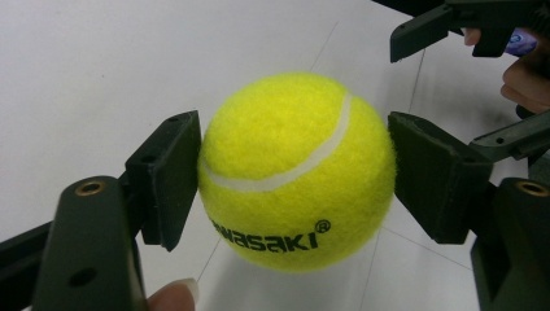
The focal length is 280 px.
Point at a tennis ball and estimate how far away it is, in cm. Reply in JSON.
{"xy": [296, 158], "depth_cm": 6.4}
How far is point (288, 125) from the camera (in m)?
0.067
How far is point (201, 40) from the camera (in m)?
0.249
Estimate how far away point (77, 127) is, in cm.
18.8
